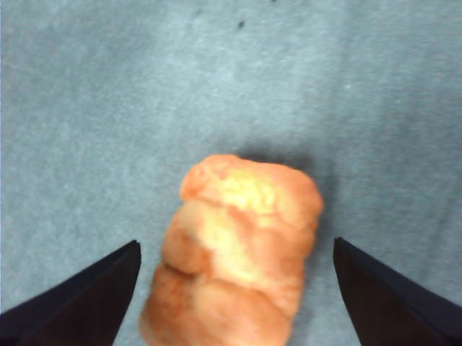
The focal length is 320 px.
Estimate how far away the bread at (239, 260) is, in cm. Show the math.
Actual span: about 5.3 cm
Edge pixels: (163, 242), (302, 276)
Span in the image = sqrt((302 - 163)^2 + (276 - 242)^2) = 143 px
Depth = focal length * actual span / span in the image = 320 * 5.3 / 143 = 11.9 cm
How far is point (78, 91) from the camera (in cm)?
17.1
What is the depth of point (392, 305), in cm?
8.4
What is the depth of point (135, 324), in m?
0.147
